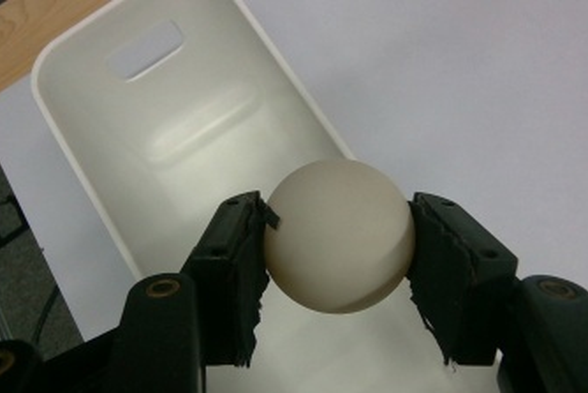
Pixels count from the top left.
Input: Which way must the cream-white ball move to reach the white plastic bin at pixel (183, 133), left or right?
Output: Left
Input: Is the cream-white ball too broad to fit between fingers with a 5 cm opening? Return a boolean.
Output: False
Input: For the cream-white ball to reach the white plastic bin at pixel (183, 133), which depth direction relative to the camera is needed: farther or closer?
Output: Farther
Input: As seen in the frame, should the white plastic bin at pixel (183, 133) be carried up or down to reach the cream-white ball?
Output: Down
